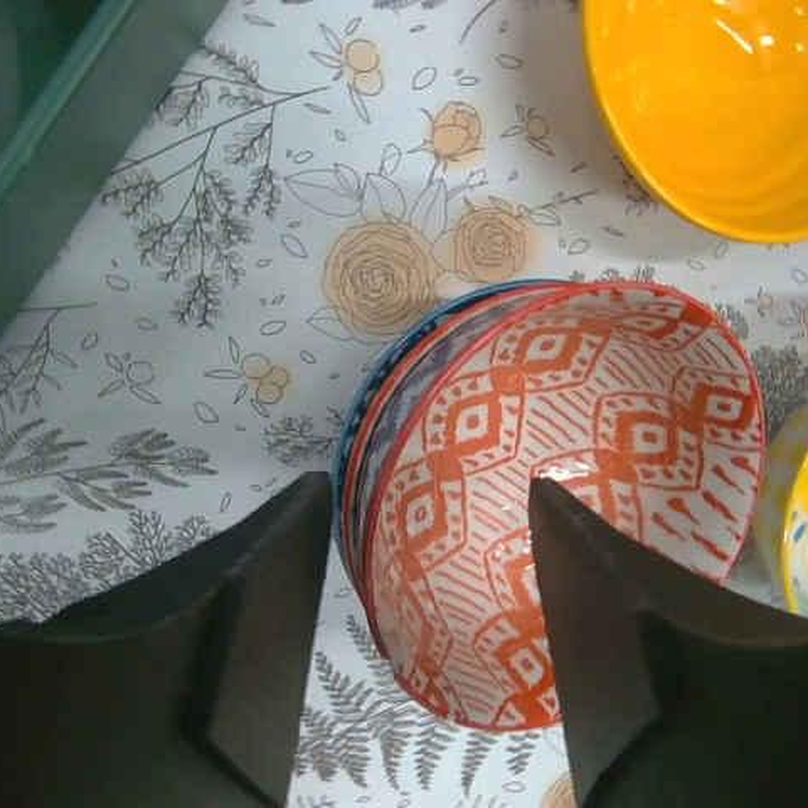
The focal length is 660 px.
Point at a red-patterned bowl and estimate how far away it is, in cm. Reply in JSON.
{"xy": [613, 391], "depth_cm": 19.8}
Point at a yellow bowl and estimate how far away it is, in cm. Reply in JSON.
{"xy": [771, 116], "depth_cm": 23.0}
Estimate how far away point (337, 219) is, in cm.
22.0
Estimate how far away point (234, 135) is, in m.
0.208
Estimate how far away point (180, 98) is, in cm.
20.3
